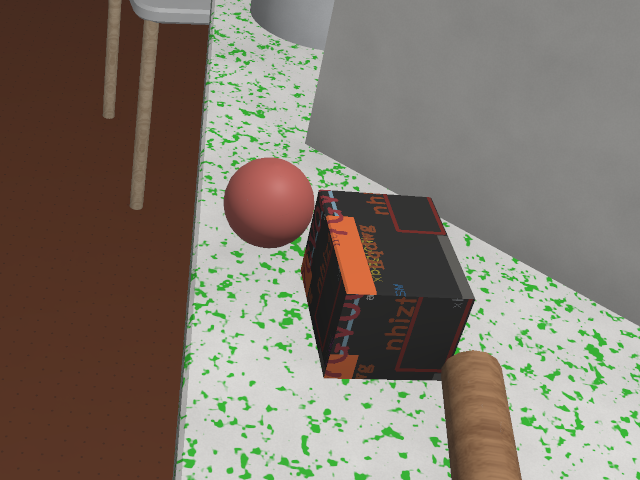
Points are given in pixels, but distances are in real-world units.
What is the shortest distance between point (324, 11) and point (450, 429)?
1.159ft

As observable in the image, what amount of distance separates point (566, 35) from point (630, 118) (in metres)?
0.047

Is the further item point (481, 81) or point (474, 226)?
point (474, 226)

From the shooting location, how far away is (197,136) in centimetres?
221.0

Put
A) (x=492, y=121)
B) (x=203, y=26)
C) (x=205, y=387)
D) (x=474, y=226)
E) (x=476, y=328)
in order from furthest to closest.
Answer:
(x=203, y=26) → (x=474, y=226) → (x=492, y=121) → (x=476, y=328) → (x=205, y=387)

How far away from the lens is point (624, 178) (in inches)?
16.22

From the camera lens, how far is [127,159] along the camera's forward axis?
2071mm

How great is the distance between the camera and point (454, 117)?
0.452 m

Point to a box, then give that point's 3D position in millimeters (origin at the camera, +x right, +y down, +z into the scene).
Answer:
(383, 287), at (24, 18, 347)

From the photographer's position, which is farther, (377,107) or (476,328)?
(377,107)

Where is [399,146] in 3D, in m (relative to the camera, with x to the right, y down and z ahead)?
(0.042, -0.050, 0.479)

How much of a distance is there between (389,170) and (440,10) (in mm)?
94

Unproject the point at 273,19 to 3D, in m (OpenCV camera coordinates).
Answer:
(-0.032, -0.153, 0.623)

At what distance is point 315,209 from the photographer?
39.8 centimetres

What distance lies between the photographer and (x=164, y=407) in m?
1.501

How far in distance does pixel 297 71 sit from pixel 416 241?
24.7cm

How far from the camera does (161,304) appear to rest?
1.701 metres

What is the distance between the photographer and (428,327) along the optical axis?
1.176ft
